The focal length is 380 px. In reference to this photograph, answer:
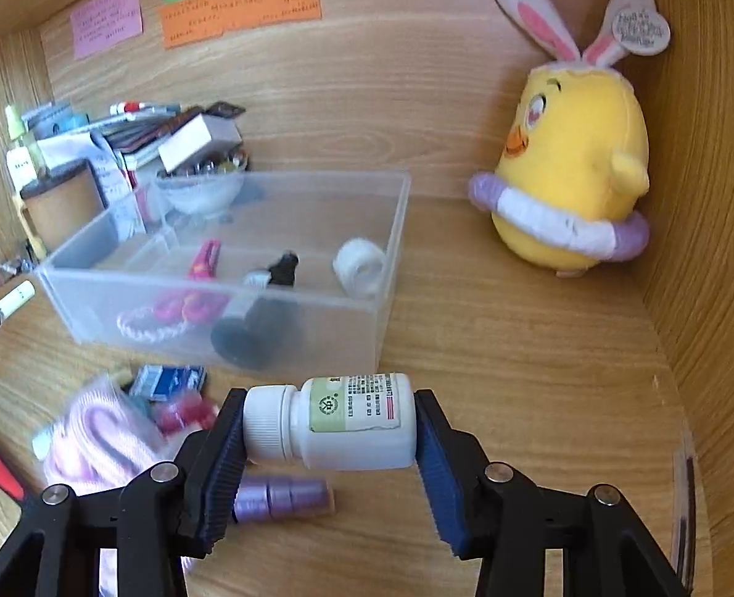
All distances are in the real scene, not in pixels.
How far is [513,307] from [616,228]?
0.324 feet

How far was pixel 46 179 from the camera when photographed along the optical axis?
28.1cm

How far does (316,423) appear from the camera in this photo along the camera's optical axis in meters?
0.097

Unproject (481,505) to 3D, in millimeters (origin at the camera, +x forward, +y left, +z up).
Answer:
(71, -26, -44)

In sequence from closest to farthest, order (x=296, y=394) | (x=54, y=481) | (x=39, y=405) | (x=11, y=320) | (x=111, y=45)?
(x=296, y=394), (x=54, y=481), (x=39, y=405), (x=11, y=320), (x=111, y=45)

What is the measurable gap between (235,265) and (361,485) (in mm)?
229

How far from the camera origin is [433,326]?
0.855 feet

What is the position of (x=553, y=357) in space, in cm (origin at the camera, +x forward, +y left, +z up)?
(23.2, -12.6, -3.8)

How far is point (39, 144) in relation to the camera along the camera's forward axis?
0.995ft

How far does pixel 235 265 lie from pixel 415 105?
24.8 cm

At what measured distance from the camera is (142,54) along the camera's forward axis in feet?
1.178

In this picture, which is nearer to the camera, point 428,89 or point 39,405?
point 39,405

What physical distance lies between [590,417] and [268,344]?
0.642 ft

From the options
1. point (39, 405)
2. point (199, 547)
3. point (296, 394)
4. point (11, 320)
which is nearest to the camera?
point (199, 547)

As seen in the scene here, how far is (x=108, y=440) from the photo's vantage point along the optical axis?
13.9 centimetres

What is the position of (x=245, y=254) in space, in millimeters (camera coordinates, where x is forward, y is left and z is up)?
(339, 112, 41)

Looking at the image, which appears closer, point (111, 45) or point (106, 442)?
point (106, 442)

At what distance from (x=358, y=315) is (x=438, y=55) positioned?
30.6 centimetres

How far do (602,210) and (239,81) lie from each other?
0.396 metres

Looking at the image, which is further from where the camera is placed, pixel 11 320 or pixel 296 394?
pixel 11 320

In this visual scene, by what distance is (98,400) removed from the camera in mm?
156

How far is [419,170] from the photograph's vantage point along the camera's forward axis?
41.0cm

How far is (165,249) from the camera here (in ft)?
1.137
